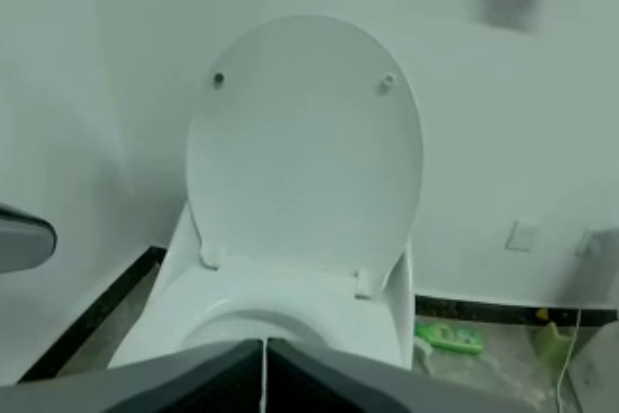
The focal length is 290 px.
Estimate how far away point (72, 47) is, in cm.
70.3
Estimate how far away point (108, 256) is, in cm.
93.9
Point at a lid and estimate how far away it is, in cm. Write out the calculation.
Position in the image: (304, 135)
Edges: (284, 264), (332, 19)
Size in the image = sqrt((332 - 284)**2 + (264 - 19)**2) = 250 px
Actual size ~ 38.7 cm
Distance from the camera = focal length * actual size / size in the image = 290 * 38.7 / 250 = 44.9 cm
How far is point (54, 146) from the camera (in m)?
0.706
